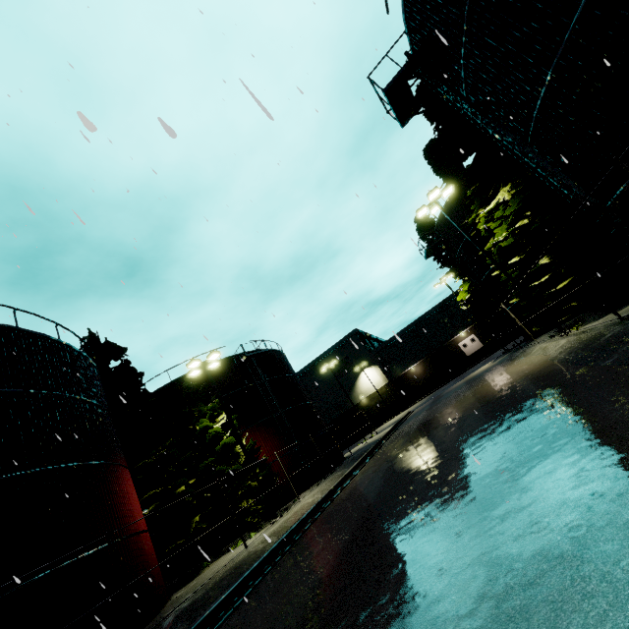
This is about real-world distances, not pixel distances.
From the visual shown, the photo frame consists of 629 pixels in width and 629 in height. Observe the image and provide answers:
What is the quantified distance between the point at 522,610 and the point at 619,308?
48.9 feet

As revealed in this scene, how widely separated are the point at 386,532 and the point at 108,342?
909 inches

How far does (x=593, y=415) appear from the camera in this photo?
16.0ft

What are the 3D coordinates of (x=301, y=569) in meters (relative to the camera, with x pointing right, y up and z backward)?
(-0.28, -5.38, -6.63)

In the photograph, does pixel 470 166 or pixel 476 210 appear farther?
pixel 476 210

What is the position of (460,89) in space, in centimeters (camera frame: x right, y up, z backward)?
(538, 828, -1160)

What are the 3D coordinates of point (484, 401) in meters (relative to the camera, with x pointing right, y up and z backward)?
(6.70, -3.44, -12.43)

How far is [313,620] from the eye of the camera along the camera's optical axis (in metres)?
4.22

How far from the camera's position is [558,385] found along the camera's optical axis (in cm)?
774

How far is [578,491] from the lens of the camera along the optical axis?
3.29m

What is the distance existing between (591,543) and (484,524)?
1.48 m

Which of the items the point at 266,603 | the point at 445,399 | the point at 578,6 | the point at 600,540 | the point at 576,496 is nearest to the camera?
the point at 600,540

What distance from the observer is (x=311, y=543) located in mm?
8141

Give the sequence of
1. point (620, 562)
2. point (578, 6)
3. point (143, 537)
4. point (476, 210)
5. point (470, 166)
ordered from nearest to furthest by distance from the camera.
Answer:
point (620, 562) → point (578, 6) → point (143, 537) → point (470, 166) → point (476, 210)

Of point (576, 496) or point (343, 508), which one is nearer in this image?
point (576, 496)

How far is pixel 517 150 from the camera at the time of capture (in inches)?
469

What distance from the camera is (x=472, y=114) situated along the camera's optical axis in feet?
37.5

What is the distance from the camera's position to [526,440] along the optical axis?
18.4ft

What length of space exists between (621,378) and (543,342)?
49.3 feet

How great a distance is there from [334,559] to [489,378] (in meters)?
16.4

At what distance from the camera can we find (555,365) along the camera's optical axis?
34.1ft

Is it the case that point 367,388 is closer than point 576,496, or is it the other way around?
point 576,496

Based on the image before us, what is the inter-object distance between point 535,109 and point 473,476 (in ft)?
32.8
